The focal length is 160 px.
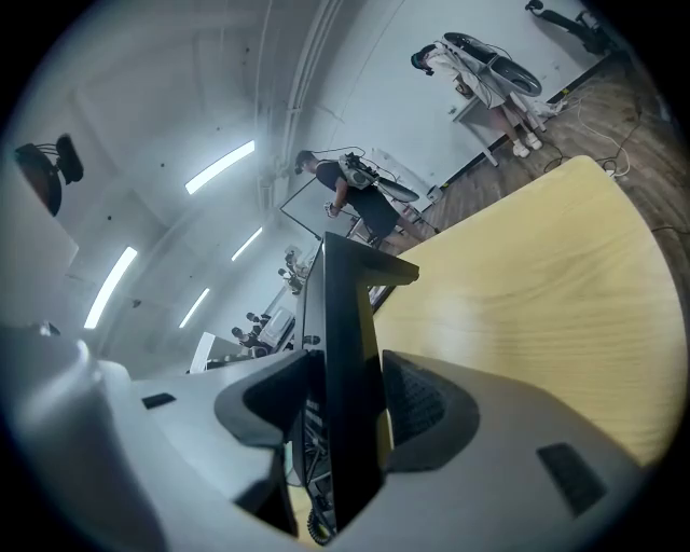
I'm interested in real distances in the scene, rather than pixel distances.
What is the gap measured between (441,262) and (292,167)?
4271mm

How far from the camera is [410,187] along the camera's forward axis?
92.46 inches

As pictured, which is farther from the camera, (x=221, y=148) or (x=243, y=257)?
(x=243, y=257)

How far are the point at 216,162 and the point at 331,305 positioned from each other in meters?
2.72

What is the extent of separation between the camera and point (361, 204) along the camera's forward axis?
1.39 meters

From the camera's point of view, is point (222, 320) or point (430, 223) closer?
point (430, 223)

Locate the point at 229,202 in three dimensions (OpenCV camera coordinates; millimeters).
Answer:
(-2584, -1617, 3022)

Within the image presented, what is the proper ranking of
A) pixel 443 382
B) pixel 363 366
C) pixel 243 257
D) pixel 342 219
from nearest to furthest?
pixel 443 382
pixel 363 366
pixel 342 219
pixel 243 257

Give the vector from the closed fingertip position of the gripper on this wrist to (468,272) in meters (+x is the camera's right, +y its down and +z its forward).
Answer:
(0.187, -0.056, 0.098)

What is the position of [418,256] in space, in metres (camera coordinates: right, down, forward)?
(0.176, -0.044, 0.367)

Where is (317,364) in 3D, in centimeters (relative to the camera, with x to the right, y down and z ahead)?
(-1.6, 5.3, 8.7)

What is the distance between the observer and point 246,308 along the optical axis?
4475mm

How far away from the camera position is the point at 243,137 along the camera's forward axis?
83.41 inches

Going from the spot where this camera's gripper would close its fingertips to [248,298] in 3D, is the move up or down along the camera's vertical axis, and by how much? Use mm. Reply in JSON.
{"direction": "down", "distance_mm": 679}

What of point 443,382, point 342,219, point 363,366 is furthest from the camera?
point 342,219

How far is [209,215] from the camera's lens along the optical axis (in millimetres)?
2766

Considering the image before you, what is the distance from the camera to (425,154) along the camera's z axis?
201.0 cm

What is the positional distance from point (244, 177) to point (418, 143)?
11.129 feet

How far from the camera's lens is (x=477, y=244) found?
0.701 ft

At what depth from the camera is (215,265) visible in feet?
13.10

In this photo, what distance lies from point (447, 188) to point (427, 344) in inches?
112.74

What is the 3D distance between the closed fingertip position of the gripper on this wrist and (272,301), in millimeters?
5279

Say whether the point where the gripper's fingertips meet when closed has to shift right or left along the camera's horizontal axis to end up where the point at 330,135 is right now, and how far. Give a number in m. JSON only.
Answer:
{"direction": "left", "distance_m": 0.258}

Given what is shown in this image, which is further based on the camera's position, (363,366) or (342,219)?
(342,219)

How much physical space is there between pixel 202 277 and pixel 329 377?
17.679 ft

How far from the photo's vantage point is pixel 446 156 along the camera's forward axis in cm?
185.9

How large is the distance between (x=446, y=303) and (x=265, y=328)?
6.326ft
